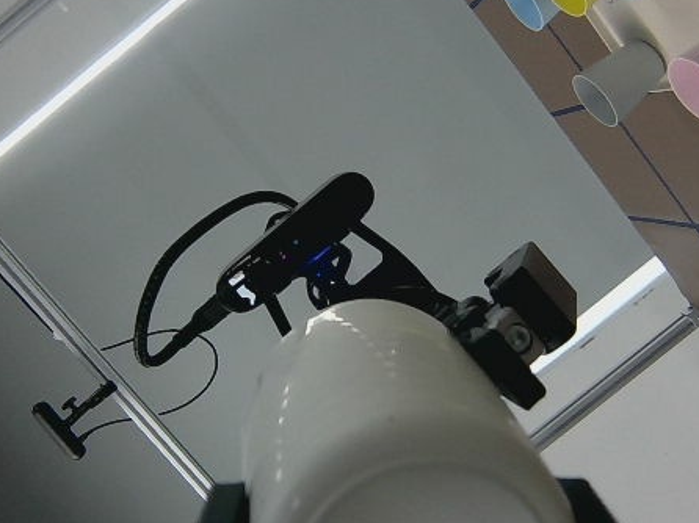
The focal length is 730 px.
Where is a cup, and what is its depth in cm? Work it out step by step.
Position in the image: (621, 79)
Edges: (586, 107), (655, 53)
Apparent size = sqrt((655 - 586)^2 + (107 - 53)^2) = 88 px
Real size ≈ 10.0 cm
Distance = focal length * real size / apparent size = 730 * 10.0 / 88 = 83.0 cm
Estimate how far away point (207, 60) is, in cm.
240.2
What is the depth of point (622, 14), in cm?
85.7
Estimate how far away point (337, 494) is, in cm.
12.3
